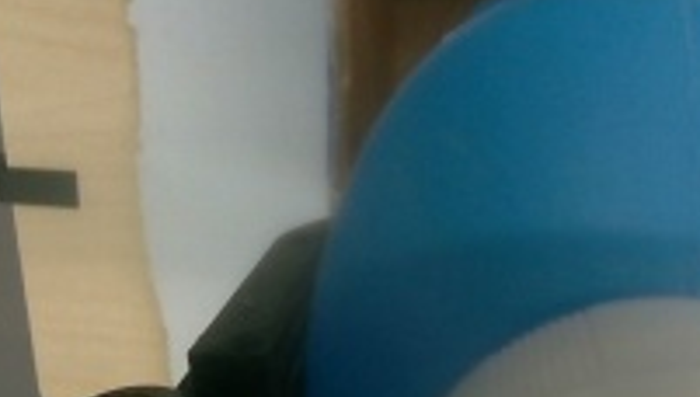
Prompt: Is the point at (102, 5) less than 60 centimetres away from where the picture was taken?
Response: Yes

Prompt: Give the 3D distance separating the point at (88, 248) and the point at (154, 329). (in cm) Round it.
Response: That's roughly 6 centimetres.

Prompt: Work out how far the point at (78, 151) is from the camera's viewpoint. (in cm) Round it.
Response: The depth is 45 centimetres.

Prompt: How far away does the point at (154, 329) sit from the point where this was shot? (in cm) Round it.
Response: The point at (154, 329) sits about 47 centimetres away.

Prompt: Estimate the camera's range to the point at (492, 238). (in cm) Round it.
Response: I'd estimate 8 centimetres.

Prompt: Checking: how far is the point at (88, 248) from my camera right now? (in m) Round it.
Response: Estimated at 0.47 metres.

